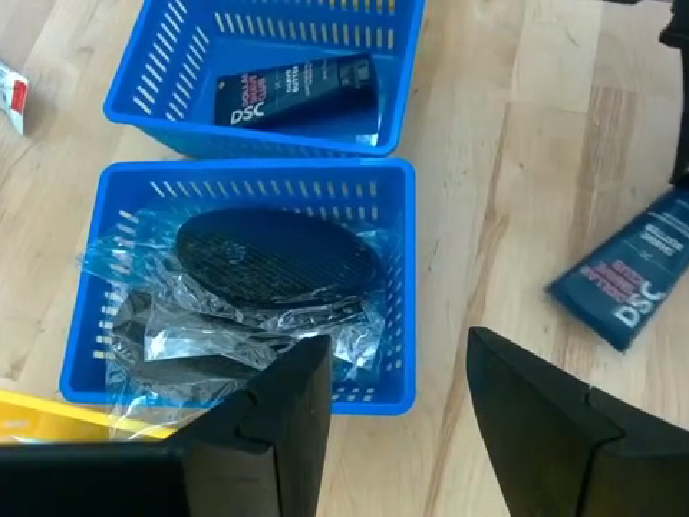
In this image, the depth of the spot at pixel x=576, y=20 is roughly 291 millimetres.
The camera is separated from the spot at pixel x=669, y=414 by 222 millimetres.
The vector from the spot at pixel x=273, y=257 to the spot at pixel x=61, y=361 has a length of 155 millimetres.
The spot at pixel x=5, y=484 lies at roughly 37 millimetres from the camera.
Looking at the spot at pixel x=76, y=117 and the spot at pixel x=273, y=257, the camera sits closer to the spot at pixel x=273, y=257.
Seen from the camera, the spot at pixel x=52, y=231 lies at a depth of 288 millimetres.
